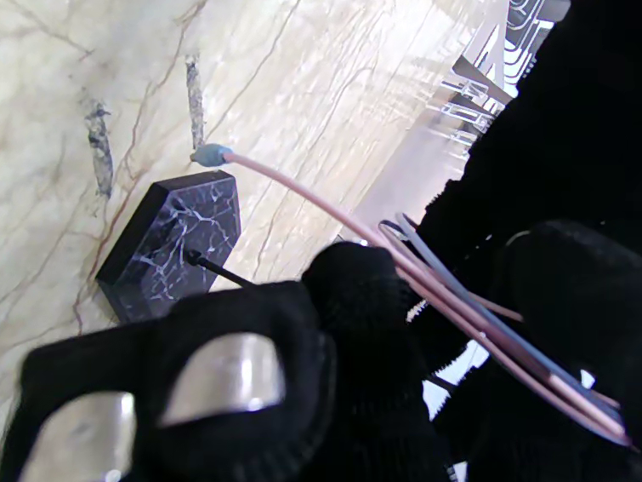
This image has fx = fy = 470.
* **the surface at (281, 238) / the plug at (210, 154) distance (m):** 0.172
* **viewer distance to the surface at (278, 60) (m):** 0.277
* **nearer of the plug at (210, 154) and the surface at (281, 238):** plug at (210, 154)
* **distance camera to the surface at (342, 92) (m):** 0.382
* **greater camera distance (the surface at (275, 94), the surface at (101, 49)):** surface at (275, 94)
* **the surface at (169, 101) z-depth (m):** 0.216
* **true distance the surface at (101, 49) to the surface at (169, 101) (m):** 0.043
